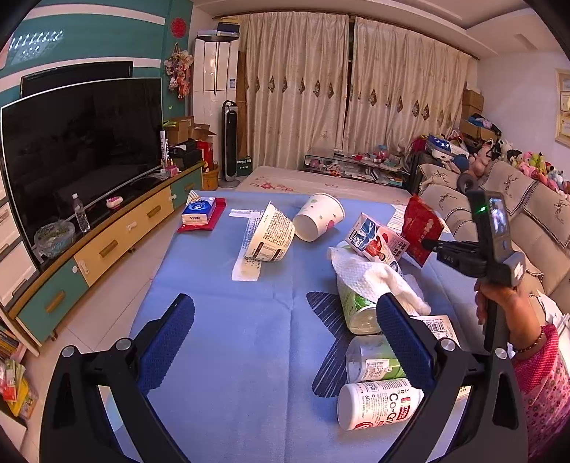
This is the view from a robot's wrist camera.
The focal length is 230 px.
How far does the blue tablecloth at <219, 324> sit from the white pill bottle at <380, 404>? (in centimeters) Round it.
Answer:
Best guess: 19 cm.
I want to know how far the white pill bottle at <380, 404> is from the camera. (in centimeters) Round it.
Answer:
Estimated at 13 cm.
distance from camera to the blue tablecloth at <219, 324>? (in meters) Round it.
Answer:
About 0.24 m.
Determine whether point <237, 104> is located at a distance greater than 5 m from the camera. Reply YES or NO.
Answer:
NO
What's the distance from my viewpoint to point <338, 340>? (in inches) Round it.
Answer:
About 9 in from the camera.
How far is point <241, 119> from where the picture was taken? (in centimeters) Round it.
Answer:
Roughly 247 cm.
